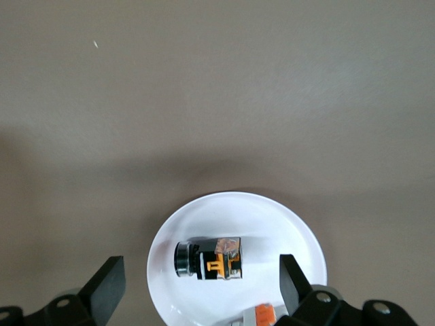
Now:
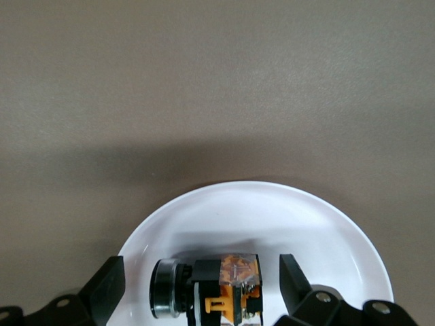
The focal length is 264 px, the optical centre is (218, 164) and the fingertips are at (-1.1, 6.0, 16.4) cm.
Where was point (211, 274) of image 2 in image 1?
[210, 248]
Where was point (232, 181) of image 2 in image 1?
[222, 191]
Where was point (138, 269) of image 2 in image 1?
[166, 249]
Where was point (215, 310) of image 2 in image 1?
[213, 269]
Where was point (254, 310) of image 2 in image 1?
[236, 269]
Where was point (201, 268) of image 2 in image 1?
[204, 245]
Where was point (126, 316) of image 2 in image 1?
[160, 279]
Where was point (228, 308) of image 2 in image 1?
[220, 267]
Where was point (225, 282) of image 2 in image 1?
[218, 252]
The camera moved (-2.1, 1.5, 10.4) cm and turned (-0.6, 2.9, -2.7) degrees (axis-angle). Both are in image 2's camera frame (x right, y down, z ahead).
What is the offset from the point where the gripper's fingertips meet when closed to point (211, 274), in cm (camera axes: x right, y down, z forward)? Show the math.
In image 1: (210, 248)
Lens distortion: small, but the shift is too small to rely on once the turn is undone
Depth: about 15.8 cm
Right of the camera = (x - centre x) * depth / focal length = (211 - 218) * 15.8 / 264 = -0.4 cm
Down from the camera = (y - centre y) * depth / focal length = (274 - 164) * 15.8 / 264 = 6.6 cm
Offset = (right, down, depth) - fingertips = (-0.4, 6.6, 15.8) - (-1.1, 6.0, 16.4) = (0.7, 0.6, -0.6) cm
Would the fingertips close on that exact spot? yes
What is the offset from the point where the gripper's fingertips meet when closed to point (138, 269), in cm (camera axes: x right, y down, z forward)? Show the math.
In image 1: (166, 249)
Lens distortion: small
With the camera's turn undone = (166, 249) rotated by (0.6, -2.9, 2.7) degrees = (148, 244)
Shift in y = 244 - 269 = -25 px
Pixels from centre = 244 - 164 = 80 px
Depth = (focal length * move down - pixels from centre * move ahead) / shift = (264 * 1.5 - 80 * 10.4) / (-25) = (396 - 832) / (-25) = -436 / (-25) = 17.4 cm
Right of the camera = (x - centre x) * depth / focal length = (138 - 218) * 17.4 / 264 = -5.3 cm
Down from the camera = (y - centre y) * depth / focal length = (269 - 164) * 17.4 / 264 = 6.9 cm
Offset = (right, down, depth) - fingertips = (-5.3, 6.9, 17.4) - (-1.1, 6.0, 16.4) = (-4.2, 0.9, 1.0) cm
Would the fingertips close on that exact spot? maybe
